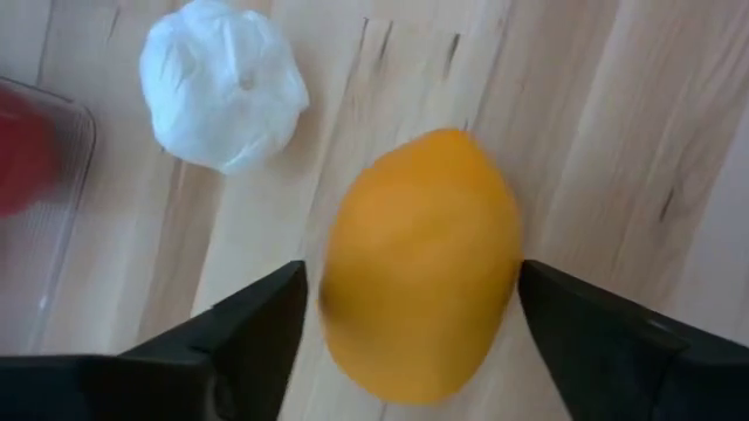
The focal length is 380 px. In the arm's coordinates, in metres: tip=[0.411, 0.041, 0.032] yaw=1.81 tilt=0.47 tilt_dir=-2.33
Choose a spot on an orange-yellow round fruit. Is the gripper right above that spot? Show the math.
Orange-yellow round fruit: pixel (423, 269)
Where the gripper would land: (413, 280)
Gap right in the image ≈ 0.005 m
Gap up in the image ≈ 0.005 m
Image right, in the arm's axes = (cos(yaw), sin(yaw)) = (cos(1.81), sin(1.81)) = (-0.237, 0.972)
Image up, in the arm's axes = (-sin(yaw), cos(yaw)) = (-0.972, -0.237)
Move = gap right × image right + gap up × image up = 0.005 × (-0.237, 0.972) + 0.005 × (-0.972, -0.237) = (-0.006, 0.004) m
Goal = tip + move = (0.411, 0.041) + (-0.006, 0.004) = (0.405, 0.045) m
Length of the move = √((-0.006)² + 0.004²) = 0.007 m
Lined up (within 0.02 m)? 0.007 < 0.02, so yes
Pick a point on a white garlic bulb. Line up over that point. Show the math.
White garlic bulb: pixel (222, 81)
Where the gripper would land: (413, 280)
Gap right in the image ≈ -0.059 m
Gap up in the image ≈ 0.062 m
Image right, in the arm's axes = (cos(yaw), sin(yaw)) = (cos(1.81), sin(1.81)) = (-0.237, 0.972)
Image up, in the arm's axes = (-sin(yaw), cos(yaw)) = (-0.972, -0.237)
Move = gap right × image right + gap up × image up = -0.059 × (-0.237, 0.972) + 0.062 × (-0.972, -0.237) = (-0.046, -0.072) m
Goal = tip + move = (0.411, 0.041) + (-0.046, -0.072) = (0.365, -0.031) m
Length of the move = √((-0.046)² + (-0.072)²) = 0.085 m
Lined up already (within 0.02 m)? 0.085 ≥ 0.02, so no
